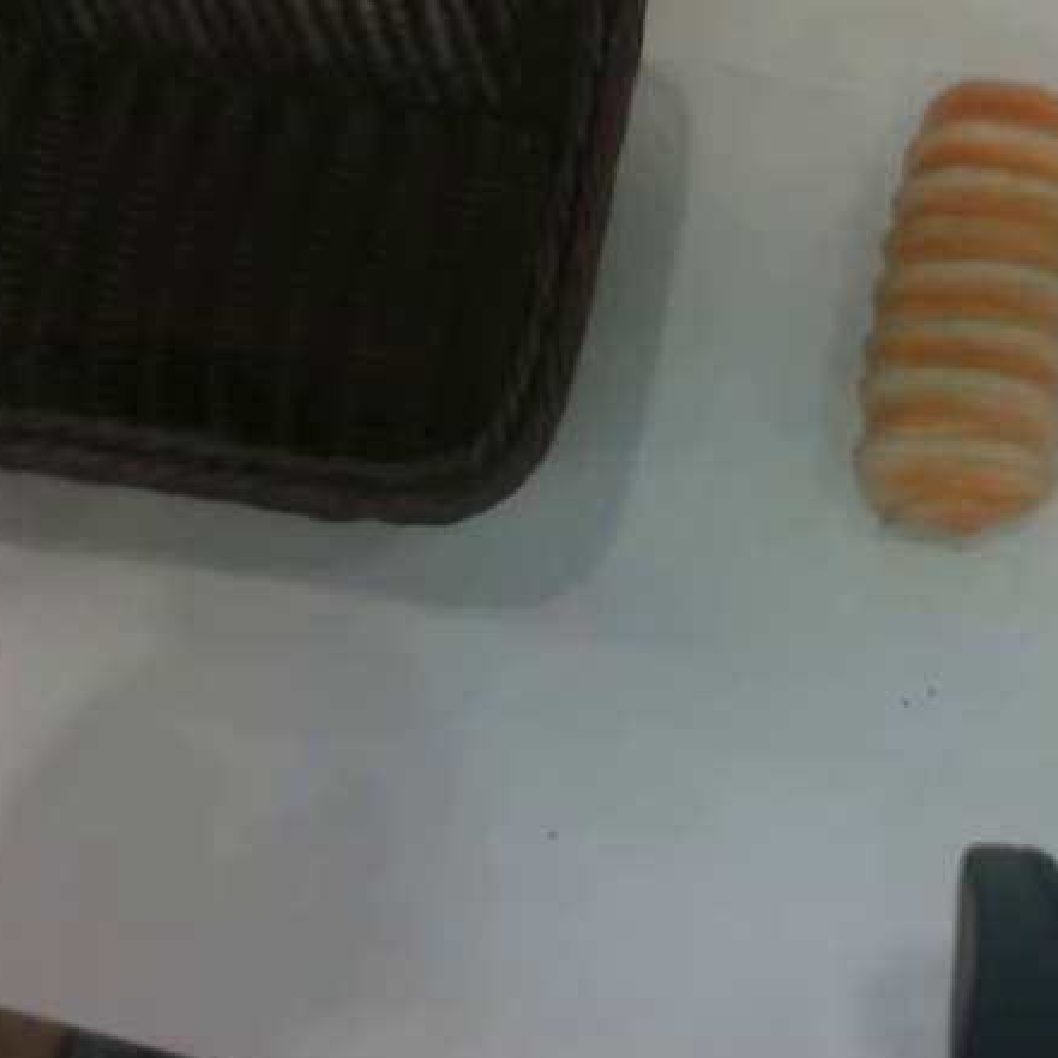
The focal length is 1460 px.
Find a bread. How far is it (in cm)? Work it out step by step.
Position in the image: (975, 313)
Opposite edges: (950, 536), (1007, 82)
Size in the image = √((1007 - 950)² + (536 - 82)²) = 458 px
Actual size ≈ 14.4 cm
Distance from the camera = focal length × actual size / size in the image = 1460 × 14.4 / 458 = 45.9 cm
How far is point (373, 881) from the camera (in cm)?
43.4
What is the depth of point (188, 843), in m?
0.440
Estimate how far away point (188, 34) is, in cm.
48.8
